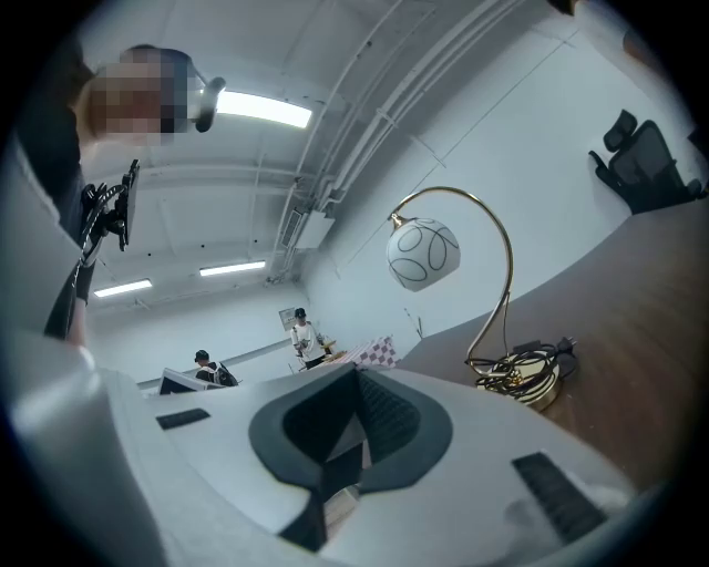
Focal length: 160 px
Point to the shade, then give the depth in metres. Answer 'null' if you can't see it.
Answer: (x=421, y=254), 0.218 metres
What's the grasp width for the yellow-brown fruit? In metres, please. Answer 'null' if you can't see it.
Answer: null
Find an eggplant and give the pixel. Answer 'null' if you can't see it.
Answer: null
